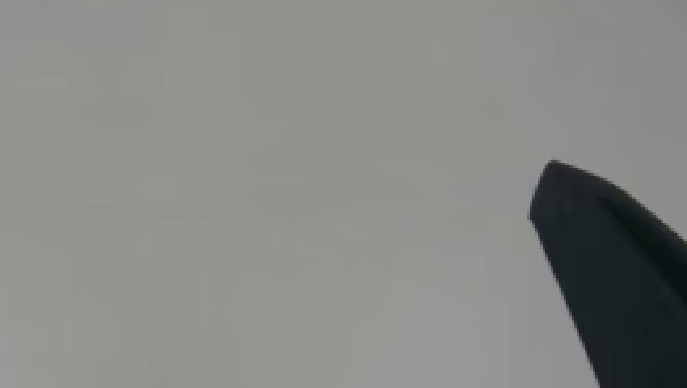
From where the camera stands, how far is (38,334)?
27.0 cm

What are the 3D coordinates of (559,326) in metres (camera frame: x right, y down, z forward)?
(0.070, 0.045, 0.310)

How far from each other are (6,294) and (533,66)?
26.8 cm

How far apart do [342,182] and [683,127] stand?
154 millimetres

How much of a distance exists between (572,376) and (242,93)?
0.182 m

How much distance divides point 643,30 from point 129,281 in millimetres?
299

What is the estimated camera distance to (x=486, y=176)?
36.4cm

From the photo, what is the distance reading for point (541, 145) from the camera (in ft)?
1.264

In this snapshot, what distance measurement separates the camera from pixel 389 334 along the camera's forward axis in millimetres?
295

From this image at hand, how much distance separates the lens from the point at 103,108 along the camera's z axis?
14.40 inches

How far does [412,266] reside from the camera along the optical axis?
32.0 cm

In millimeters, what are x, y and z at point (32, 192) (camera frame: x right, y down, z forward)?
(-123, -1, 320)

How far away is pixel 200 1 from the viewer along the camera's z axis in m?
0.443

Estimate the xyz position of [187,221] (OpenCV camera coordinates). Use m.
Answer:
(-0.060, 0.010, 0.321)

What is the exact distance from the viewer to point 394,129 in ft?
1.251

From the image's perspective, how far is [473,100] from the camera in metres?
0.403

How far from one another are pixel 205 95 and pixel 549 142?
5.79 inches
